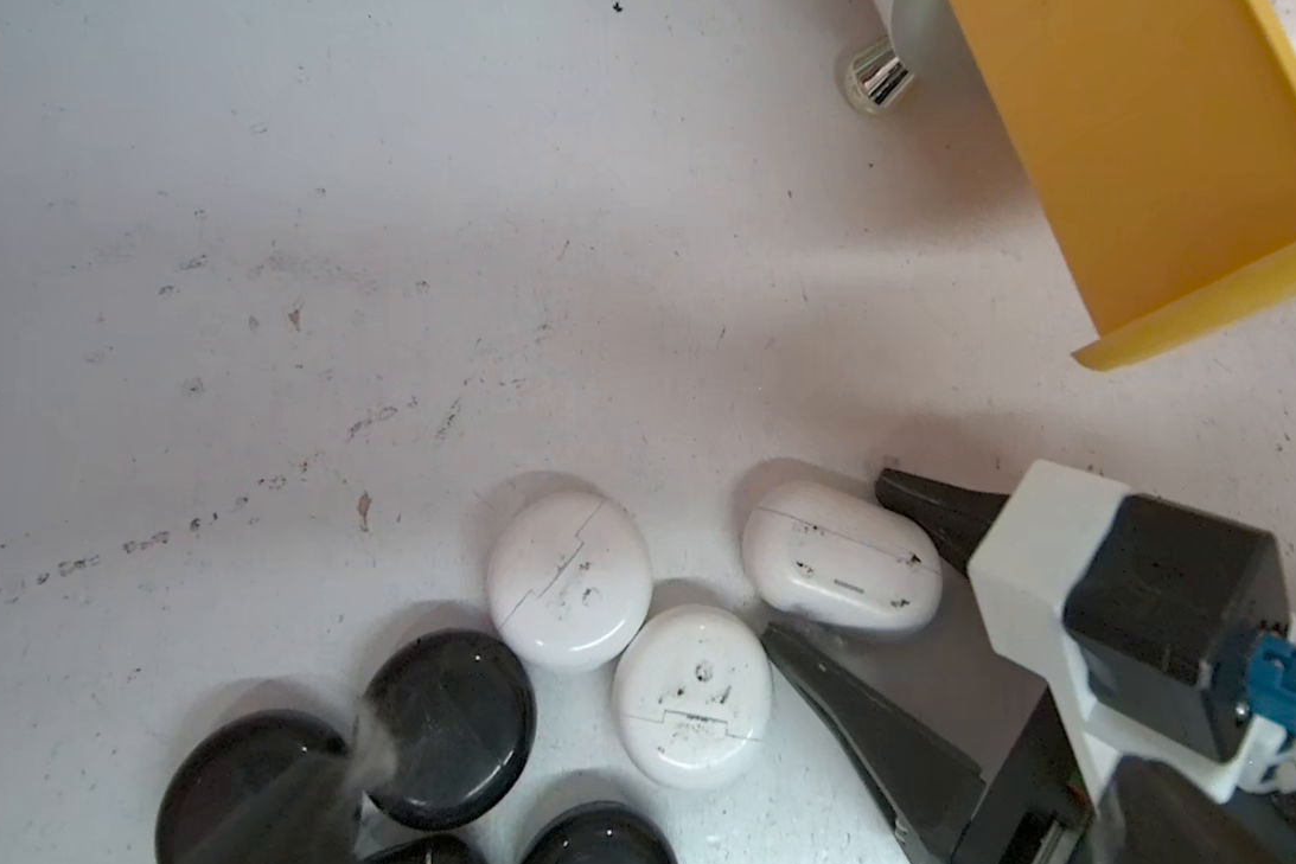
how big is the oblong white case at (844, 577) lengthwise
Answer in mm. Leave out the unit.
66
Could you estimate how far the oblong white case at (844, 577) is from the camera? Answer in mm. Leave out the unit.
247
